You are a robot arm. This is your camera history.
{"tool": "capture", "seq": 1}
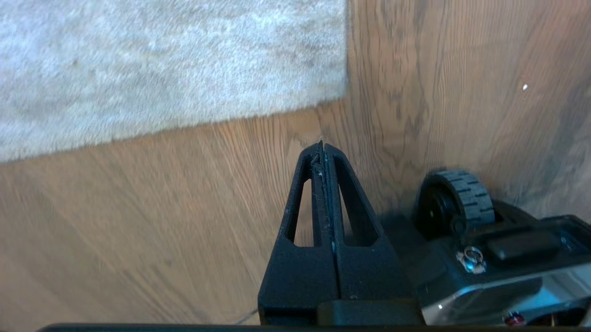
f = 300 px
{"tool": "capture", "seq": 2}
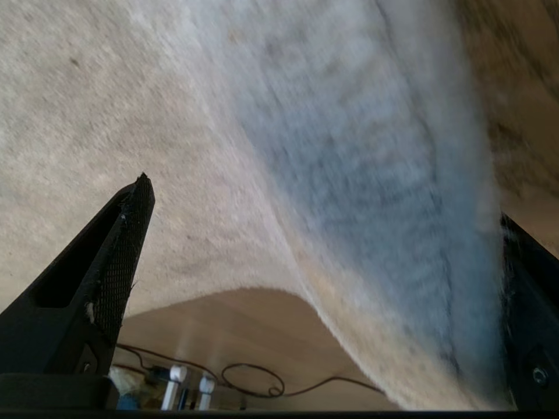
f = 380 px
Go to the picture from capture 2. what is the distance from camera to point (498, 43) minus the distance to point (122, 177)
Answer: -13 cm.
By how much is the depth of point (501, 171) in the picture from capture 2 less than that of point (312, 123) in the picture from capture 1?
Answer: 22 cm.
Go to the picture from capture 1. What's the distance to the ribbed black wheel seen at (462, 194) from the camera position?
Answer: 48 cm.
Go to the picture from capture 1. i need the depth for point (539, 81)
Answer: 50 cm.
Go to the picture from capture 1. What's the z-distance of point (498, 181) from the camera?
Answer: 62 cm.
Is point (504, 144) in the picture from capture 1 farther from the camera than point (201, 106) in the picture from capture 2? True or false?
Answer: True.
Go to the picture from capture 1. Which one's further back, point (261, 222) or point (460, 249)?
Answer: Point (261, 222).
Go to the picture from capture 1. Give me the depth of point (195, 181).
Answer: 50 cm.
